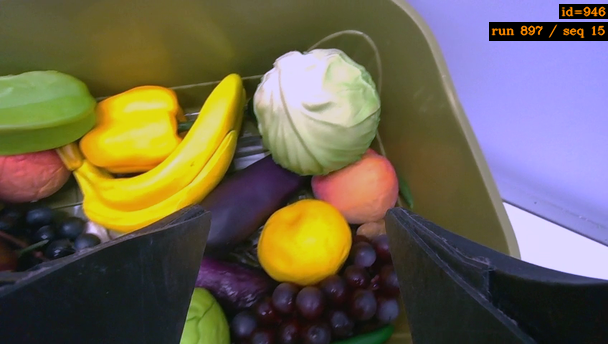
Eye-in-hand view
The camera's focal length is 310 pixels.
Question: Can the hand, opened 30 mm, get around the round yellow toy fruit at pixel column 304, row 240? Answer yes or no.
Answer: no

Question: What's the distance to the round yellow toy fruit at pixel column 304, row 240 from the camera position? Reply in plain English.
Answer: 228 mm from the camera.

